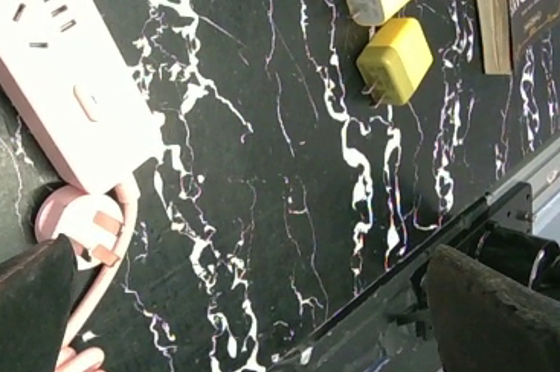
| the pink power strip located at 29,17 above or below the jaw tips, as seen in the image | above |
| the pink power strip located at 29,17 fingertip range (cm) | 13.4 |
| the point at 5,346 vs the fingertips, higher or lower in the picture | lower |
